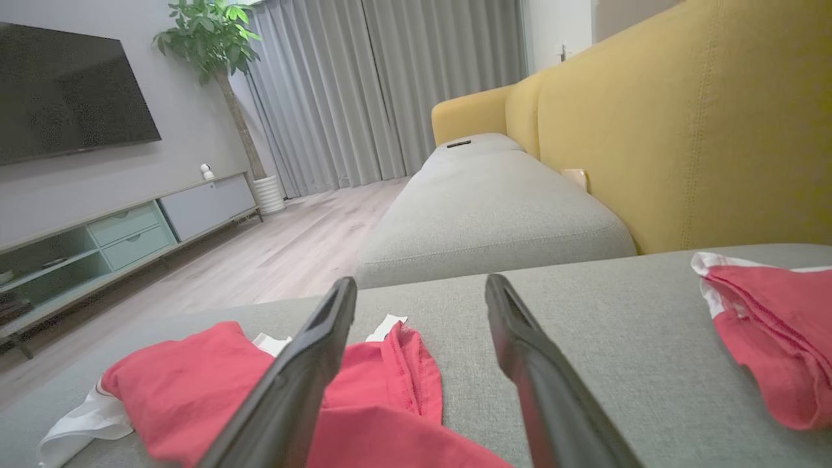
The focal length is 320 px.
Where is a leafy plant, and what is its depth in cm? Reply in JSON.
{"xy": [209, 36], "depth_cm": 270.3}
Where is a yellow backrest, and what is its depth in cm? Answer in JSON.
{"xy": [683, 109], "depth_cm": 44.7}
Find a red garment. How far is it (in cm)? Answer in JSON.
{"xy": [183, 382], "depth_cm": 25.4}
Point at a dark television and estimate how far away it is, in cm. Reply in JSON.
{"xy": [73, 108], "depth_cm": 187.2}
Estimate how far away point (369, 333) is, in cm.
33.5
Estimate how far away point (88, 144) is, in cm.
194.5
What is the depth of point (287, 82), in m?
3.59
